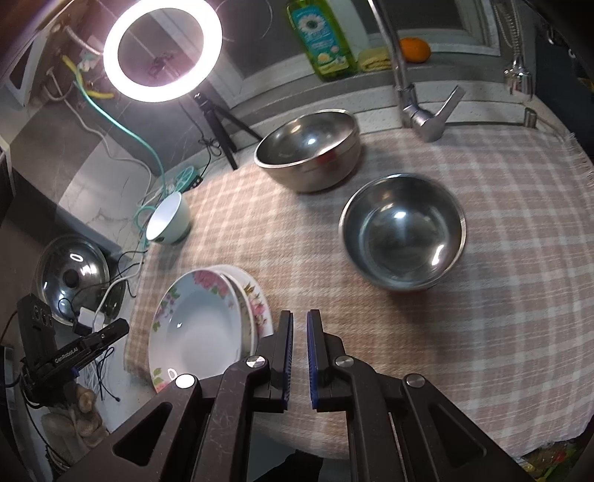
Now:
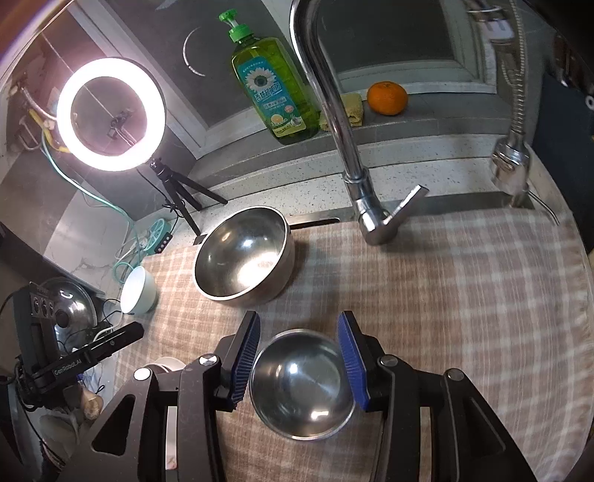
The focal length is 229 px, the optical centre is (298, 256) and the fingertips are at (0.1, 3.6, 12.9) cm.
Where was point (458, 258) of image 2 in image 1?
[496, 152]
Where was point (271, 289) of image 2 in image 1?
[339, 166]
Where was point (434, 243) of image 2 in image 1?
[474, 142]
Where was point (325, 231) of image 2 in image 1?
[380, 135]
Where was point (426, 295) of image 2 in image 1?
[480, 173]
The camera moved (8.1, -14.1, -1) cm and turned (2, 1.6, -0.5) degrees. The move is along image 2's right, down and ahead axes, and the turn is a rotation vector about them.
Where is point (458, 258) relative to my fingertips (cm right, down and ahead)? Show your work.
Same point in image 1: (496, 152)
Lens distortion: too large to triangulate
Depth ≈ 23.0 cm
Right of the camera ≈ 19.6 cm
Down from the camera ≈ 0.2 cm
Offset = (right, down, depth) − fingertips = (19.6, 0.2, 23.0) − (0.1, 3.6, 12.9) = (19.5, -3.4, 10.1) cm
Between the fingers? no
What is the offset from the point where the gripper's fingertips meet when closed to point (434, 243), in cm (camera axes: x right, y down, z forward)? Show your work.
Same point in image 1: (474, 142)
Lens distortion: too large to triangulate
Depth ≈ 25.2 cm
Right of the camera ≈ 17.3 cm
Down from the camera ≈ -1.7 cm
Offset = (right, down, depth) − fingertips = (17.3, -1.7, 25.2) − (0.1, 3.6, 12.9) = (17.2, -5.3, 12.3) cm
Between the fingers? no
